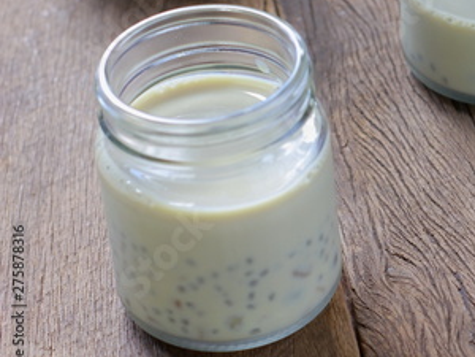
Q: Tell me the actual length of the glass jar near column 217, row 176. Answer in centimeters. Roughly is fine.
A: I'd guess 9 cm.
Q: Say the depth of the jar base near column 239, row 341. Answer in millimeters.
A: Maybe 541 mm.
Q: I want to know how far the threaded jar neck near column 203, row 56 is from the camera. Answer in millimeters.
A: About 560 mm from the camera.
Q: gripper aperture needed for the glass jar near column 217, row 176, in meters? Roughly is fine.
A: I'd put it at 0.06 m.
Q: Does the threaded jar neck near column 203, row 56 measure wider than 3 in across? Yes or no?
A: no
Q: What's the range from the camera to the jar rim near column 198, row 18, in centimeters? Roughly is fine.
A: Around 55 cm.
